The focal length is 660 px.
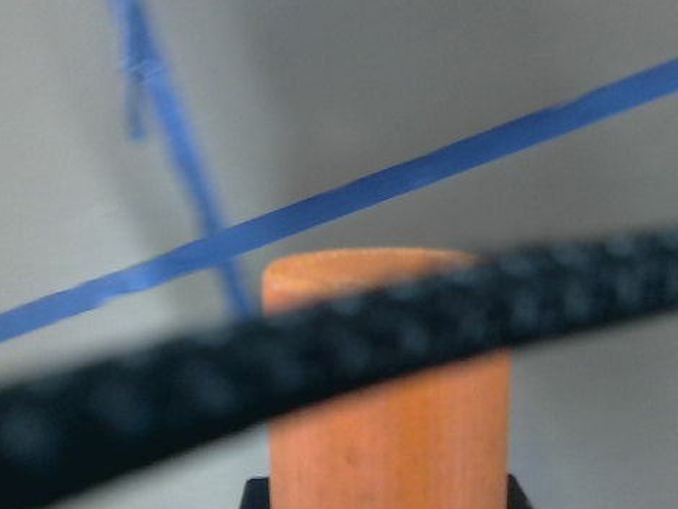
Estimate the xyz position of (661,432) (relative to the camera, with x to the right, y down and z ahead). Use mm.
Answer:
(117, 65, 242)

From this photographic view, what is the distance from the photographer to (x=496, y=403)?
0.416 feet

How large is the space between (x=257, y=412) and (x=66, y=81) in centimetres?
15.5

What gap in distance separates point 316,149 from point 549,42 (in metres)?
0.083

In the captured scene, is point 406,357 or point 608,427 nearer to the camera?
point 406,357

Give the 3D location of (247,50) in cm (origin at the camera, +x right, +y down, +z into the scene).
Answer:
(-3.0, -6.7, 22.1)

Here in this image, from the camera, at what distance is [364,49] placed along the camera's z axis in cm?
22.0

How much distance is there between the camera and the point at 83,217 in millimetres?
231

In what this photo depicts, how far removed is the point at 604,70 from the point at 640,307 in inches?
3.62

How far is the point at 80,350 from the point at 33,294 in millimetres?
26

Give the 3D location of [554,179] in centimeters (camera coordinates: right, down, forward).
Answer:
(7.3, -2.5, 22.7)

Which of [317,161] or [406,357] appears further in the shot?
[317,161]

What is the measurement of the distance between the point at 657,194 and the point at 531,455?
4.03 inches

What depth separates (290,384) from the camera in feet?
0.397

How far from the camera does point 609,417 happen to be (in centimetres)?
24.1

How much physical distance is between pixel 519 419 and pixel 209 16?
0.579 feet

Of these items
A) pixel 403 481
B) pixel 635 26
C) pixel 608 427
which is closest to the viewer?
pixel 403 481

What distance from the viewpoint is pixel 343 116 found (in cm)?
22.4

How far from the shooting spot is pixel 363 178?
0.228 m

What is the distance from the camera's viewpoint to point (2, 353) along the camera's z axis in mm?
240

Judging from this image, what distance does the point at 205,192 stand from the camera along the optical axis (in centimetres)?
22.9

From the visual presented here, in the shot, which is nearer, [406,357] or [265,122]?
[406,357]

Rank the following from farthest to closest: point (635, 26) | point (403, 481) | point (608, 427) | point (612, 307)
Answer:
point (608, 427) → point (635, 26) → point (612, 307) → point (403, 481)
